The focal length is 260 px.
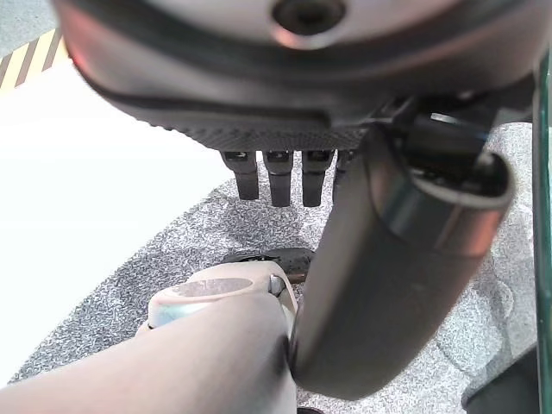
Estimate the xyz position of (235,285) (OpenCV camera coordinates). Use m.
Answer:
(-0.046, 0.055, 0.216)

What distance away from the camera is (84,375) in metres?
0.063

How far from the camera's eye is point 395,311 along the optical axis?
0.061 meters

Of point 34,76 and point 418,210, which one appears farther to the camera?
point 34,76

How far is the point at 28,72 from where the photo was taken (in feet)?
1.606

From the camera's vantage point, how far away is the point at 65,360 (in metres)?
0.419

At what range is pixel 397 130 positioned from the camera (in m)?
0.051

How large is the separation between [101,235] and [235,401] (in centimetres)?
49.9

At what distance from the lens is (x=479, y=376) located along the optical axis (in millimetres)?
521

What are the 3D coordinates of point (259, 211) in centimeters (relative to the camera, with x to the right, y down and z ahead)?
(-6.0, -1.1, 49.7)

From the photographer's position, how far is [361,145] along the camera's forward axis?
5.7 centimetres

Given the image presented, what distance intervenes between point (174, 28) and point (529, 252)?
30.32 inches

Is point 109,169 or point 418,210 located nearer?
point 418,210

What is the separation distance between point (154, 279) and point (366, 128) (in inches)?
19.24

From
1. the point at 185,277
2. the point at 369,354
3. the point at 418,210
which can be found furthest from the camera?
the point at 185,277

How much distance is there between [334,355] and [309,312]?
0.046 feet

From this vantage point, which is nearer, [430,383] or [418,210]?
[418,210]

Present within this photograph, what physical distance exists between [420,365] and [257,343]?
53.5 centimetres

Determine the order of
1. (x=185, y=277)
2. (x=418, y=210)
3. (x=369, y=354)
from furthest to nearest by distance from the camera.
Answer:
1. (x=185, y=277)
2. (x=369, y=354)
3. (x=418, y=210)

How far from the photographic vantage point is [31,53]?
0.494 meters

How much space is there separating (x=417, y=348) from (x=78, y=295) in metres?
0.542

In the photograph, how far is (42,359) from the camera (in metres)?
0.415

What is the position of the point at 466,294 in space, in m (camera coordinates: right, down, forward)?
(0.357, 0.157, 0.539)
